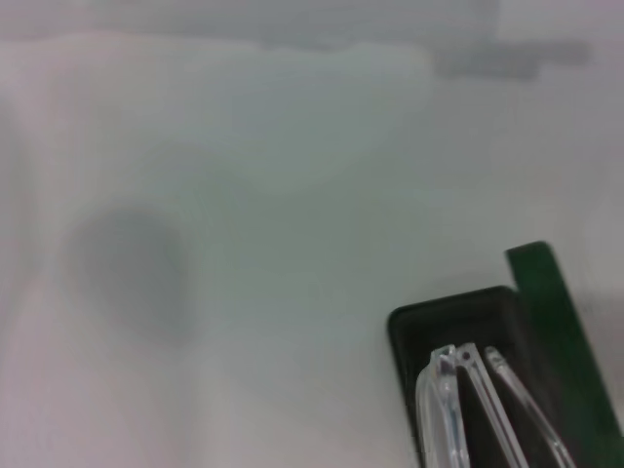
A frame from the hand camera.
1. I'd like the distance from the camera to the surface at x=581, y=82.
33.7 centimeters.
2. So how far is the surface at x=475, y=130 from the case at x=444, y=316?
11.4 centimeters.
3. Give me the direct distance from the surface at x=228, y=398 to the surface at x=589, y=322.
17.9 centimeters.
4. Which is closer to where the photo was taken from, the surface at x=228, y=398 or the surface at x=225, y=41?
The surface at x=228, y=398.
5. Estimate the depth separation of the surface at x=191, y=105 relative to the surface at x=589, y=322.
7.1 centimeters.
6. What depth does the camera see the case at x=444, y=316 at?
28.5 centimeters.
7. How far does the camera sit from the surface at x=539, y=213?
31.1 centimeters.
